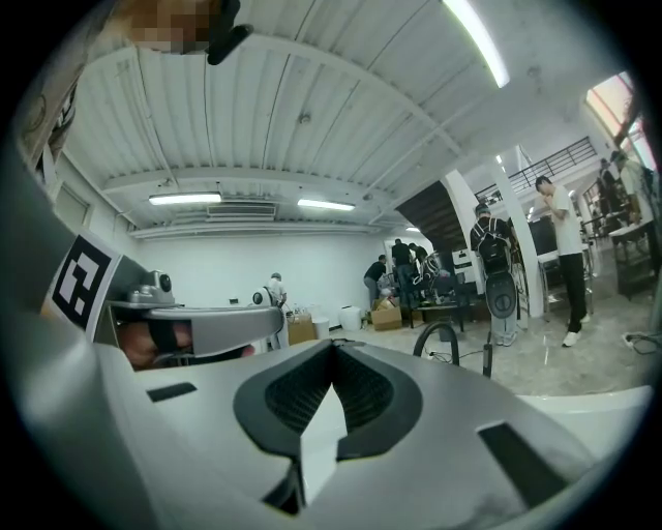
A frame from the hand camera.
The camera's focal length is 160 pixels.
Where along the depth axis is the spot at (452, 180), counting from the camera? 241.8 cm
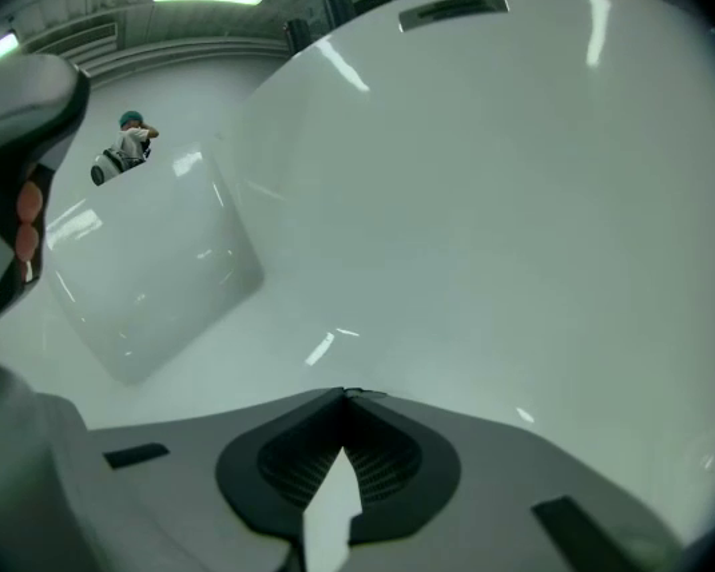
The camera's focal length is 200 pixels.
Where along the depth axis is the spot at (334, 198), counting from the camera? 32.7 cm
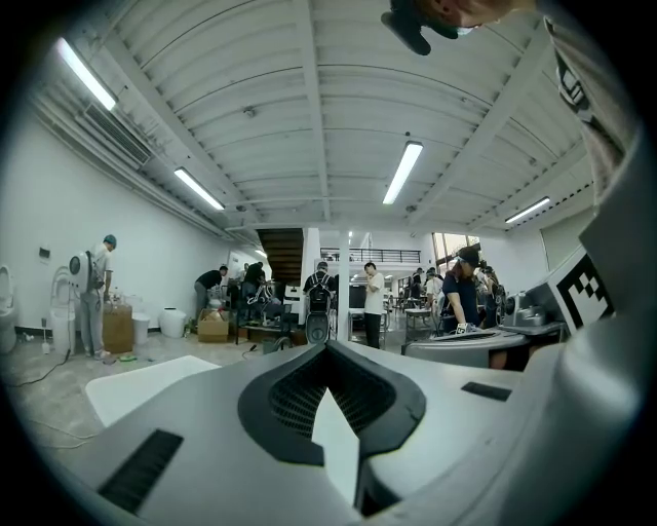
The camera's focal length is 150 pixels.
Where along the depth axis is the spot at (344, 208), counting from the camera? 322.3 cm
